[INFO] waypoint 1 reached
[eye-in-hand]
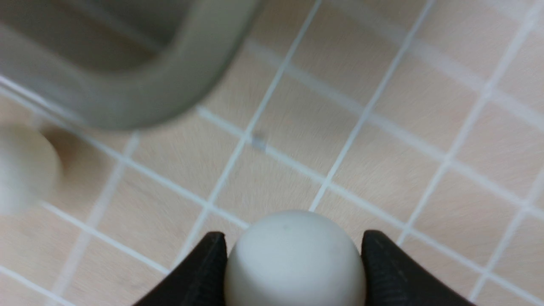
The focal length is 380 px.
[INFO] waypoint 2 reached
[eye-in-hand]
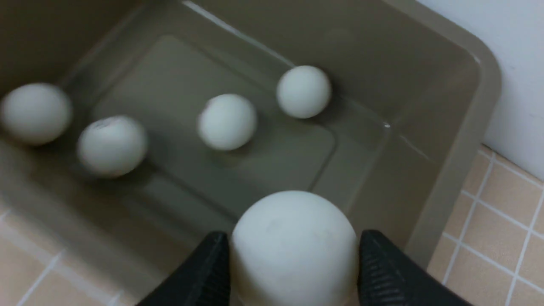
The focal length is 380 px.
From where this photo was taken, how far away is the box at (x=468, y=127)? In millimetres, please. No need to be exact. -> The box at (x=468, y=127) appears at a camera distance of 227 mm.
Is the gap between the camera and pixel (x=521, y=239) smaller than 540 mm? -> yes
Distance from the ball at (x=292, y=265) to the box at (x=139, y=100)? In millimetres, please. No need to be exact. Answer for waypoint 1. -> From the box at (x=139, y=100) to the ball at (x=292, y=265) it is 56 mm.
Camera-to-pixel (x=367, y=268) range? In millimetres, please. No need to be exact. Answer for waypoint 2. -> The z-distance from the camera to pixel (x=367, y=268) is 105 mm.
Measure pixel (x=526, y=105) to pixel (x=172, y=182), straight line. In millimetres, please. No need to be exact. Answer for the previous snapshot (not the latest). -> Pixel (x=526, y=105) and pixel (x=172, y=182) sit about 175 mm from each other.
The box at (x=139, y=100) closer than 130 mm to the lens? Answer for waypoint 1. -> yes
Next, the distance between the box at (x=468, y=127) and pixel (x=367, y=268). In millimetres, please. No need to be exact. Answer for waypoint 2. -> The Euclidean distance from the box at (x=468, y=127) to pixel (x=367, y=268) measures 157 mm.
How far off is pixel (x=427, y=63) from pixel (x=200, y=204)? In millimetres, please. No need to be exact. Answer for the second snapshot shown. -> Measured in 3D, the distance from pixel (x=200, y=204) to pixel (x=427, y=63) is 186 mm.
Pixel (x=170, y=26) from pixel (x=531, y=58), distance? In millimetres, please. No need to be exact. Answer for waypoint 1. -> Going straight from pixel (x=170, y=26) to pixel (x=531, y=58) covers 171 mm.
